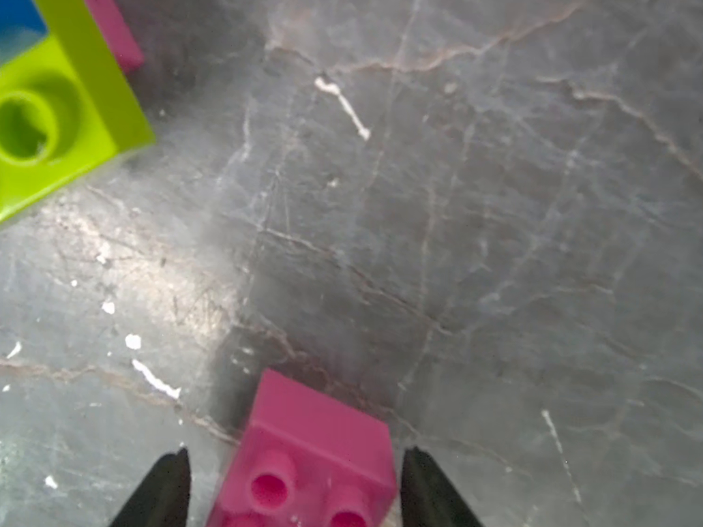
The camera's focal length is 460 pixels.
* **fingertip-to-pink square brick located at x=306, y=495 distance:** 0.8 cm.
